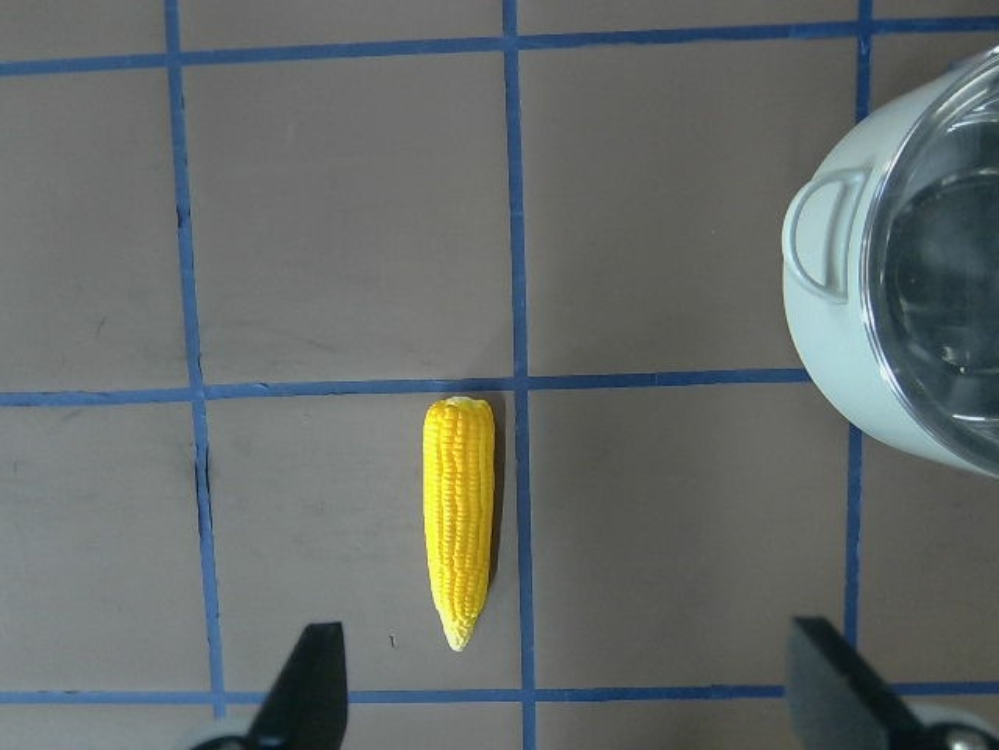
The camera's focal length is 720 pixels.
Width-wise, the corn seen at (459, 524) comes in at 0.045m.
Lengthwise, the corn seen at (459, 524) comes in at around 0.182m.
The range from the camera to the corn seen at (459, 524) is 0.494m.
